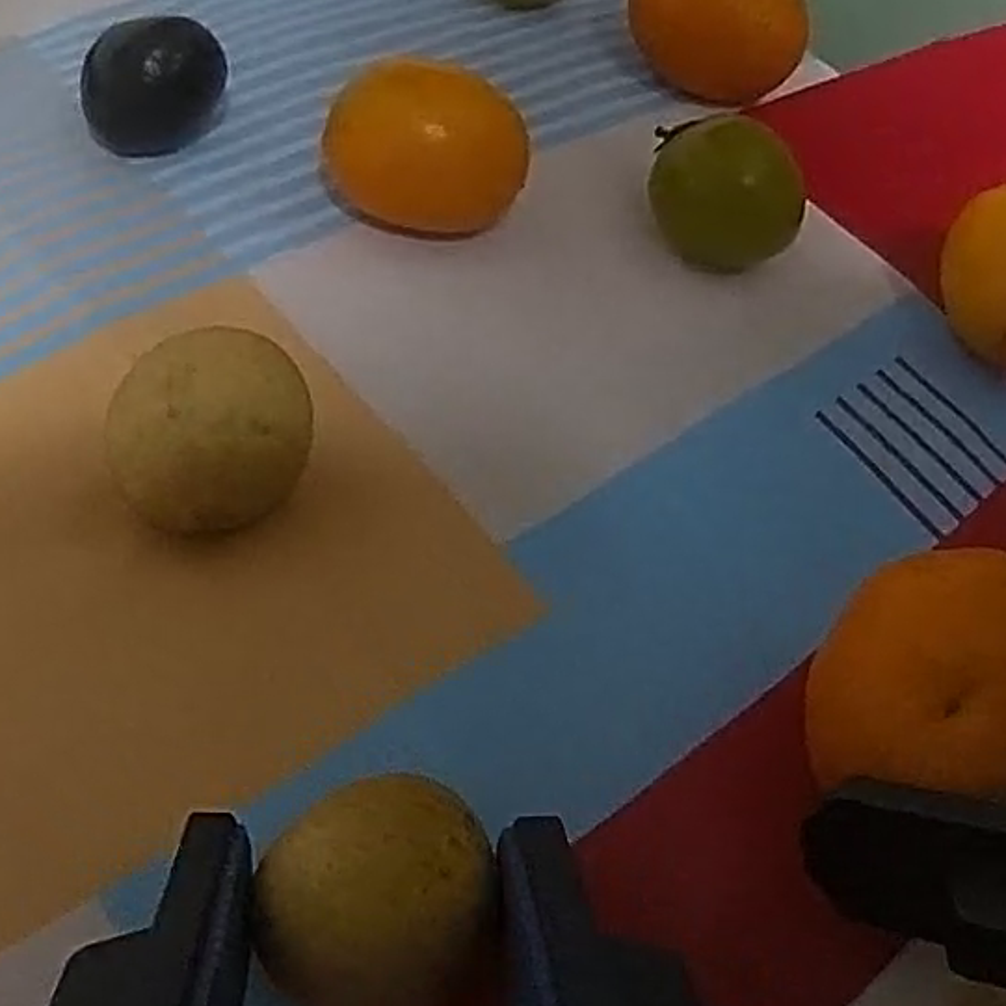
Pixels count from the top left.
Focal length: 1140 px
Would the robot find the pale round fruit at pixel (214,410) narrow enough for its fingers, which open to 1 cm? No
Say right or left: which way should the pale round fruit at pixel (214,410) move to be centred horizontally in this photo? right
